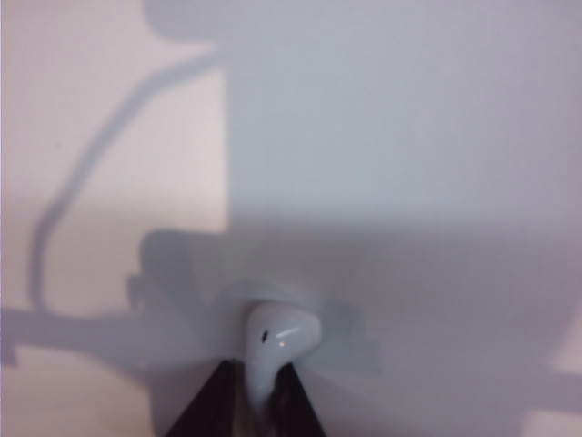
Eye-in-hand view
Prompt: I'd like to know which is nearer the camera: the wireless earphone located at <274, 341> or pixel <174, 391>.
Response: The wireless earphone located at <274, 341>.

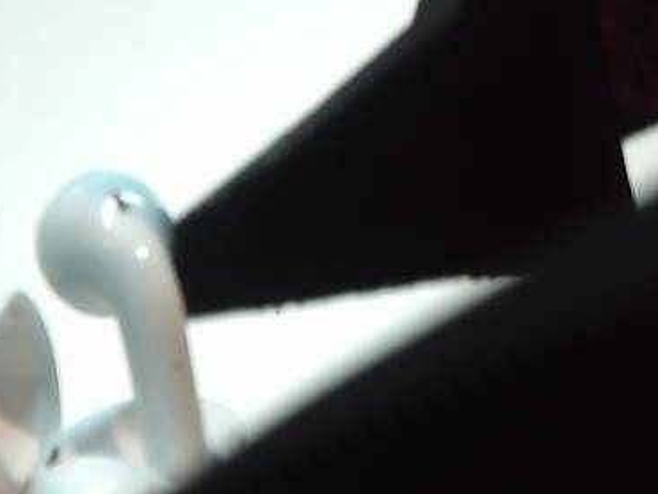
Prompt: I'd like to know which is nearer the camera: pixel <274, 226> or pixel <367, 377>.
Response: Pixel <367, 377>.

